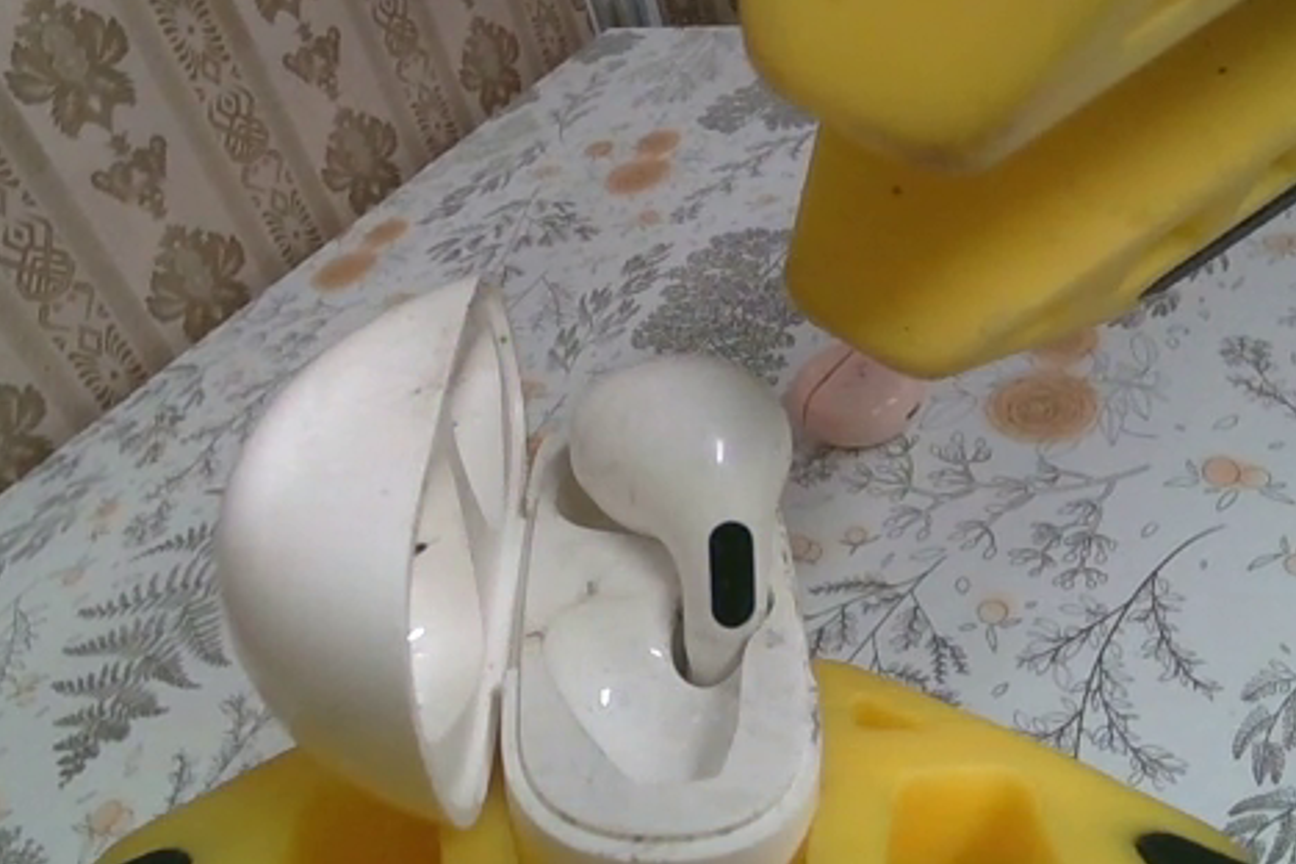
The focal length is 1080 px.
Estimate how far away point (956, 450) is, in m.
0.39
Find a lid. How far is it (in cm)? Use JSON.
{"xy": [369, 549], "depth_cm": 5.9}
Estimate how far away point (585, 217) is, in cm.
61.5
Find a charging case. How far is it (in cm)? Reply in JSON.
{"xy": [438, 605], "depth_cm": 6.5}
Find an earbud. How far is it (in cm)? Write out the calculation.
Location: (677, 438)
Edges: (636, 366), (765, 599)
Span in pixels = sqrt((765 - 636)**2 + (599 - 366)**2) = 266 px
Real span ~ 1.9 cm
Depth = focal length * real span / span in pixels = 1080 * 1.9 / 266 = 7.7 cm
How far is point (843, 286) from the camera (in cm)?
8.5
